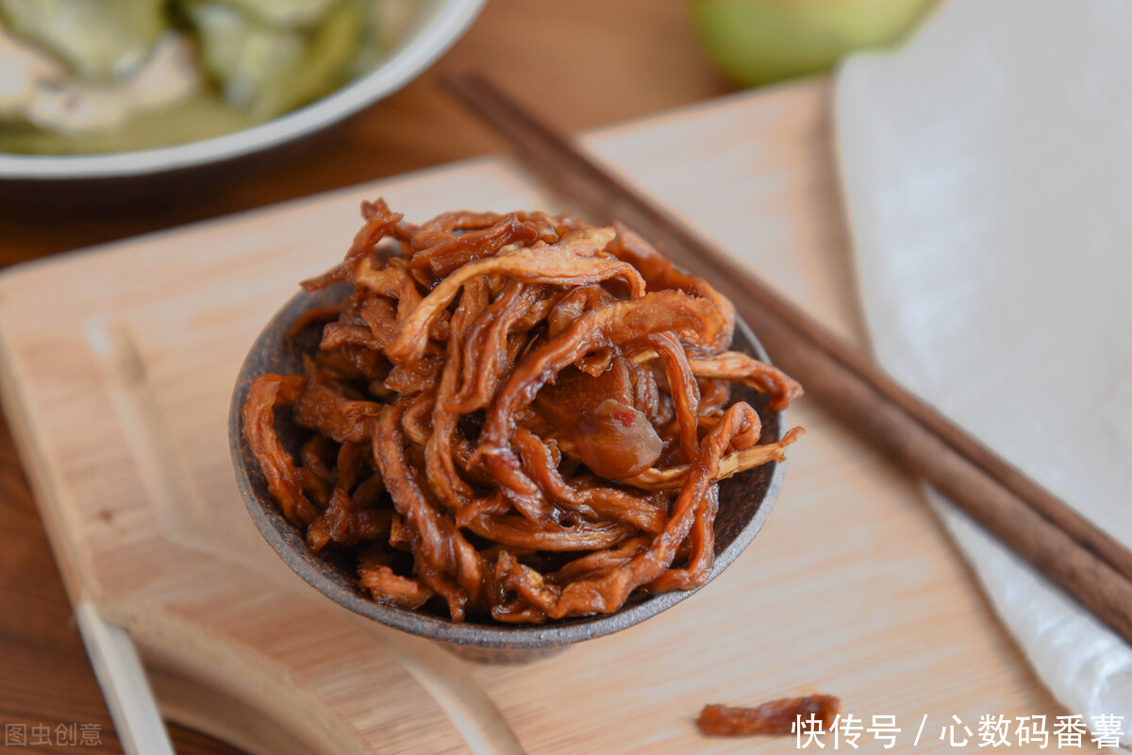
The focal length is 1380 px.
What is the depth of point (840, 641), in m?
0.307
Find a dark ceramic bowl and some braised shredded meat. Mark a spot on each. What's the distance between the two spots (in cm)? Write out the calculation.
Dark ceramic bowl: at (474, 633), depth ≈ 24.8 cm
Braised shredded meat: at (515, 416), depth ≈ 25.6 cm
Offset across the image ≈ 3.9 cm
Depth offset = 25.6 - 24.8 = 0.8 cm
Total distance = sqrt(offset across the image^2 + depth offset^2) = sqrt(3.9^2 + 0.8^2) = 4.0 cm
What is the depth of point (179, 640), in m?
0.307
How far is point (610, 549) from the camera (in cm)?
25.9
